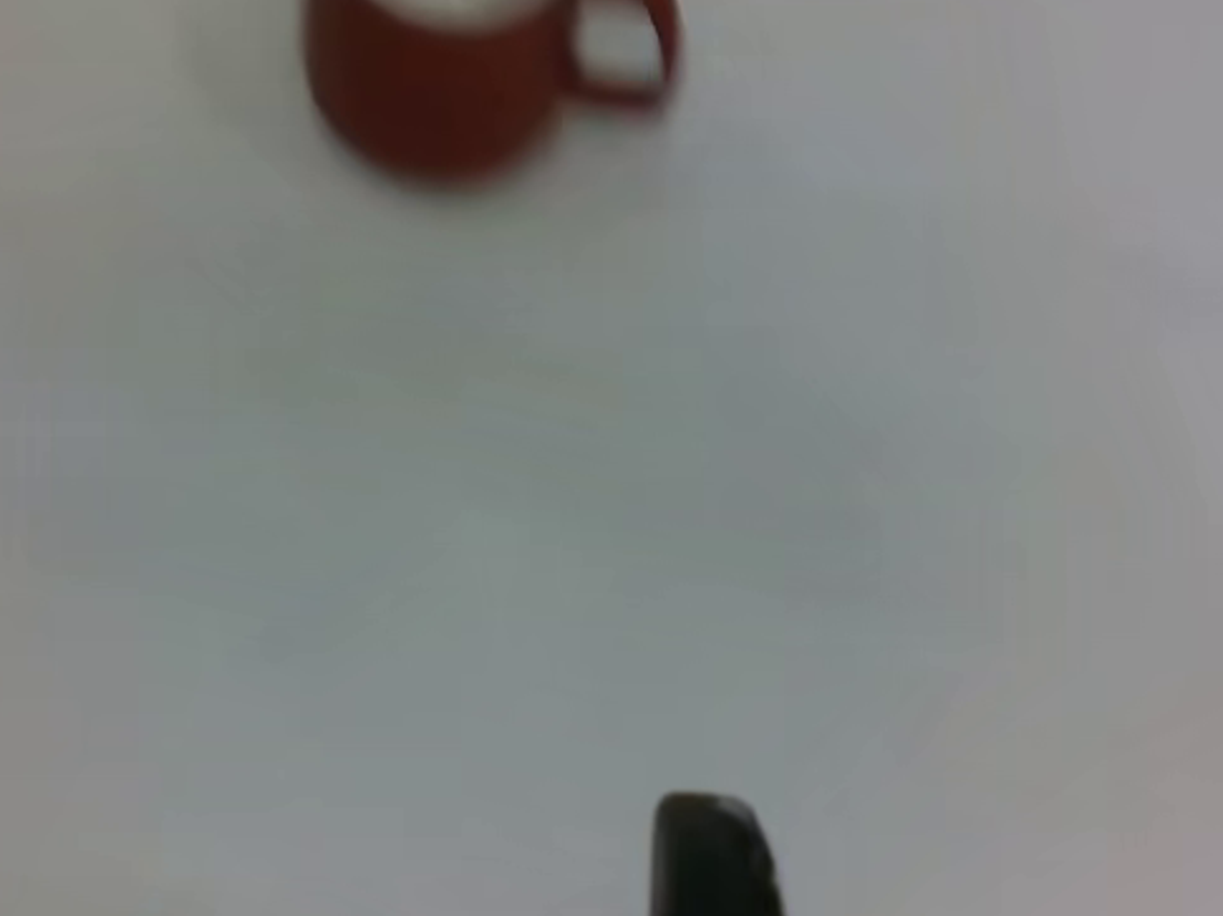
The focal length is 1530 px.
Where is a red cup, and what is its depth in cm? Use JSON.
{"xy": [450, 69], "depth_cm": 45.2}
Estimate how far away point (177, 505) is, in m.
0.466
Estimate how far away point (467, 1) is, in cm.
52.8
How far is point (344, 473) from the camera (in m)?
0.473
